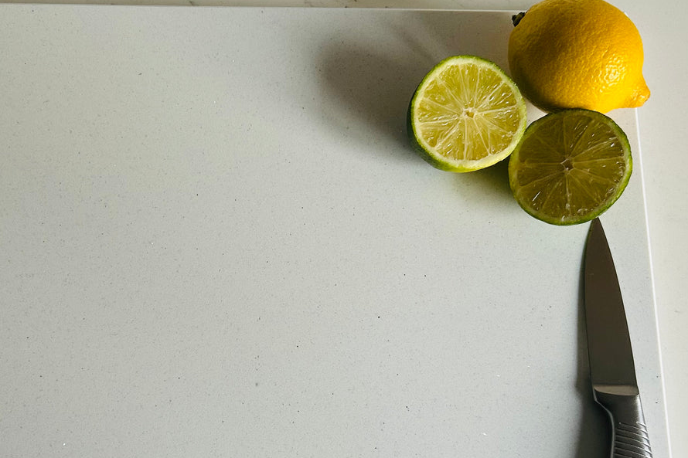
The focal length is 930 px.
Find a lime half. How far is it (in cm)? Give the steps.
Location: (570, 166)
Edge pixels: (515, 199), (624, 134)
Span in the image = √((624 − 515)² + (199 − 134)²) = 127 px
True span ≈ 5.8 cm
Depth = focal length × true span ÷ span in the image = 930 × 5.8 ÷ 127 = 42.5 cm
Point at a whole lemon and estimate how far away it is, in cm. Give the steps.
Location: (577, 55)
Edge pixels: (512, 34), (642, 76)
Span in the image = √((642 − 512)² + (76 − 34)²) = 137 px
True span ≈ 6.4 cm
Depth = focal length × true span ÷ span in the image = 930 × 6.4 ÷ 137 = 43.4 cm
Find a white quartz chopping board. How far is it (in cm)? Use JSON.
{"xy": [190, 344], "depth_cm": 44.8}
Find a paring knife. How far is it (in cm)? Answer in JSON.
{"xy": [627, 450], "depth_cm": 42.5}
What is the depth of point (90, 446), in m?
0.439
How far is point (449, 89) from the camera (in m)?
0.439
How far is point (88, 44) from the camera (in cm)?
48.1
